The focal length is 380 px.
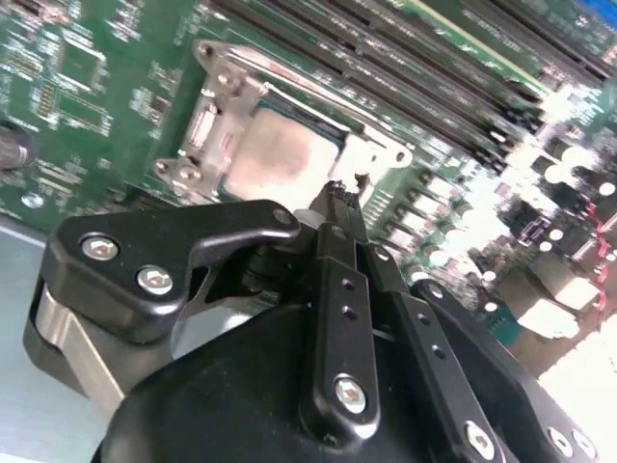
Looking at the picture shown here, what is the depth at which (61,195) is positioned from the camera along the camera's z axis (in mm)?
185

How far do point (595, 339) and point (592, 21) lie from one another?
0.14m

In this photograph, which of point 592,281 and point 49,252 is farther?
point 592,281

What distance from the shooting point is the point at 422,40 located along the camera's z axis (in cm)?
14.9

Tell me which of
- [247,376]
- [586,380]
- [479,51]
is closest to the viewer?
[247,376]

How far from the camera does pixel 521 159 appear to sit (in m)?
0.16

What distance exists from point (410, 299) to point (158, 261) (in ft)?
0.21

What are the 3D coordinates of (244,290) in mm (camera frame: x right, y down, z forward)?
(-18, 18, 110)

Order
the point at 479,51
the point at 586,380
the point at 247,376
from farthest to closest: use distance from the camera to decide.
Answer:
the point at 586,380, the point at 479,51, the point at 247,376

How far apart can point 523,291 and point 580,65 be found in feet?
0.35

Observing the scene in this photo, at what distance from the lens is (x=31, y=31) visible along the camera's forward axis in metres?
0.15

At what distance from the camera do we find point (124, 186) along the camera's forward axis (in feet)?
0.60

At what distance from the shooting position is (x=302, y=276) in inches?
4.57

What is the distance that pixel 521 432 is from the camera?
0.275 ft

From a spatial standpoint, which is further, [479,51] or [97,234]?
[479,51]

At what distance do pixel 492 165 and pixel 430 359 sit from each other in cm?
11.1

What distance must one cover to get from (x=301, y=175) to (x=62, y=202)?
120 millimetres

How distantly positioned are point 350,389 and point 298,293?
4.3cm

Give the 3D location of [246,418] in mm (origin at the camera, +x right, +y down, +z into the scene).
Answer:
(-10, 30, 60)

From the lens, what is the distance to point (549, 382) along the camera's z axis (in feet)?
0.62

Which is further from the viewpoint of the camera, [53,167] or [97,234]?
[53,167]

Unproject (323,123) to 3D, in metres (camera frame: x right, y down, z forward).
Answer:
(0.007, -0.045, 0.165)

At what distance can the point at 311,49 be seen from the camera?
151mm
